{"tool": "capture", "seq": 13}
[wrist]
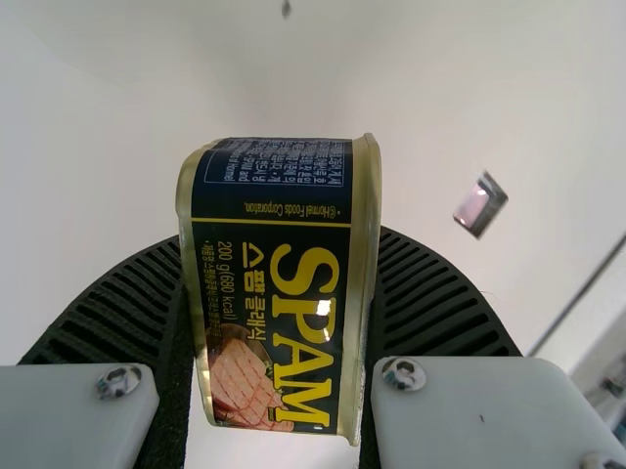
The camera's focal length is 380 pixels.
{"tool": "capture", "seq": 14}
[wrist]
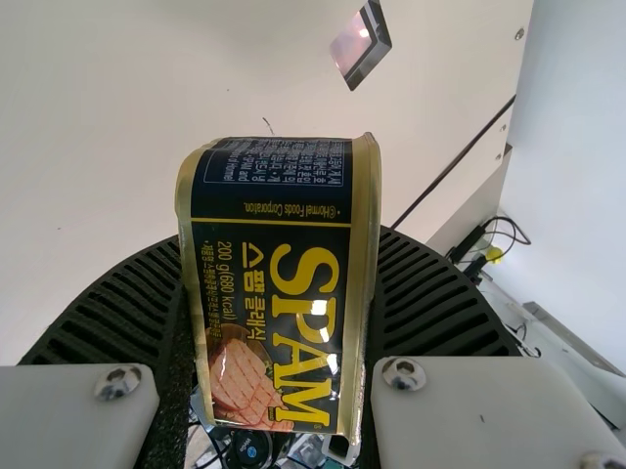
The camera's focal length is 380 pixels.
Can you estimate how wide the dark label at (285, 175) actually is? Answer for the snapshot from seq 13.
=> Best guess: 3.6 centimeters.
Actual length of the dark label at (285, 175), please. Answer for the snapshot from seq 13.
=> About 8.5 centimeters, I think.
